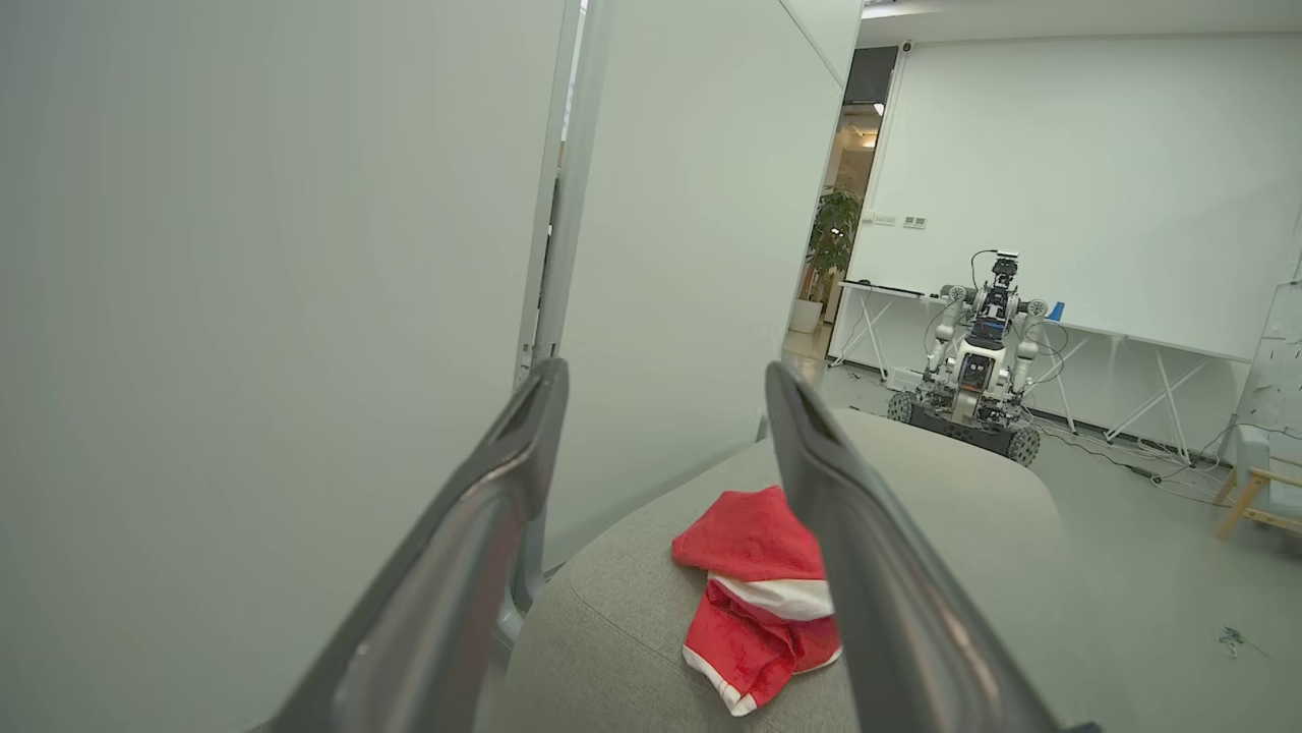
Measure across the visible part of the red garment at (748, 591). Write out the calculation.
Actual size: about 18.1 cm
Edges: (727, 491), (772, 697)
Size in pixels = sqrt((772 - 727)^2 + (697 - 491)^2) = 211 px
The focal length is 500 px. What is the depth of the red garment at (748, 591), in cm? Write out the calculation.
Distance = focal length * actual size / size in pixels = 500 * 18.1 / 211 = 42.9 cm
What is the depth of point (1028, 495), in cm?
86.4
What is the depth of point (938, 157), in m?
3.46
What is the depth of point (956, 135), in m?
3.37
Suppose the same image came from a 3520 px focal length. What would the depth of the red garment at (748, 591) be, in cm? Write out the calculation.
Distance = focal length * actual size / size in pixels = 3520 * 18.1 / 211 = 302.0 cm
